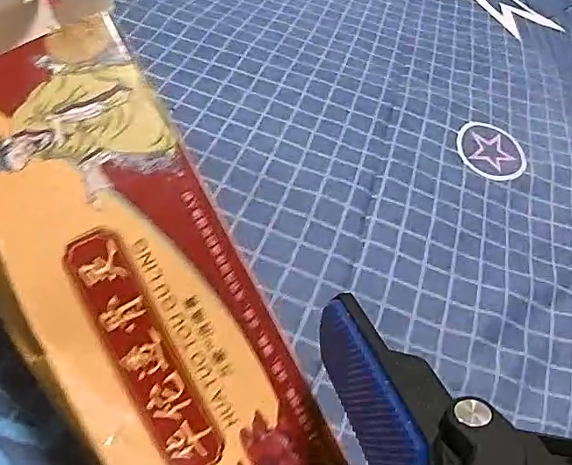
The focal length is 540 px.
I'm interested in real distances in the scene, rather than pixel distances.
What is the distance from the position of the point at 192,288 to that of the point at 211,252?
0.011m

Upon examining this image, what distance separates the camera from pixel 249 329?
0.442ft

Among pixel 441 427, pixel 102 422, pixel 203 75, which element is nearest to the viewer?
pixel 441 427

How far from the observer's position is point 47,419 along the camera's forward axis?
15.1 cm

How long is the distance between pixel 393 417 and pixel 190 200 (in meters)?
0.077

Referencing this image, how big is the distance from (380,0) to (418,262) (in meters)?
0.215

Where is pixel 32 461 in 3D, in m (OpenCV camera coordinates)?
(-0.071, 0.072, 0.140)

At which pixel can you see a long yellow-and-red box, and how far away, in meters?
(117,263), 0.126 meters

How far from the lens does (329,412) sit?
0.537 feet

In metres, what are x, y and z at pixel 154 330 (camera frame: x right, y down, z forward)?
(-0.031, 0.024, 0.125)

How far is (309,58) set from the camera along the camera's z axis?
276mm

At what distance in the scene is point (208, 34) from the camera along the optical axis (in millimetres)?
275

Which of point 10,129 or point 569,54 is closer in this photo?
point 10,129

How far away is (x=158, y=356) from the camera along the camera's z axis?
0.124m

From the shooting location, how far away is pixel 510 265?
0.211 m

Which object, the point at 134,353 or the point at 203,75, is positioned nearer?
the point at 134,353

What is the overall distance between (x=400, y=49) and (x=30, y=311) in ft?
0.844

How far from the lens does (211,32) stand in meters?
0.275
